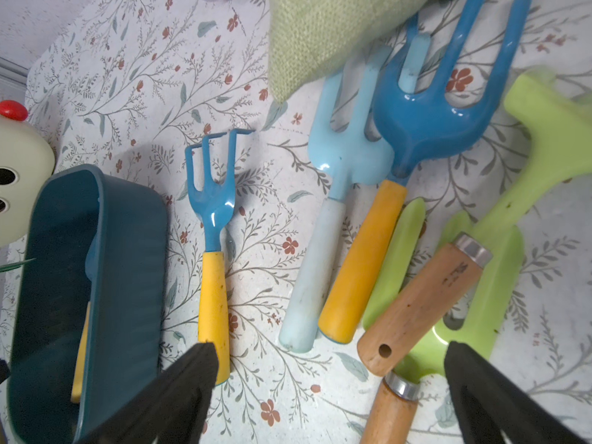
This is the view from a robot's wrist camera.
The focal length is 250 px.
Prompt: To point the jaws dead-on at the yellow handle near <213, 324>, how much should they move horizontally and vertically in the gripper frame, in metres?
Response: left 0.099 metres / down 0.079 metres

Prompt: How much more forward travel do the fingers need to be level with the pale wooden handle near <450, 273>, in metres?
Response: 0.040 metres

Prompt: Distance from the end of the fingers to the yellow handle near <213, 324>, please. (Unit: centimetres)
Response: 15.2 centimetres

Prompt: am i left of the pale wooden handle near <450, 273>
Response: yes

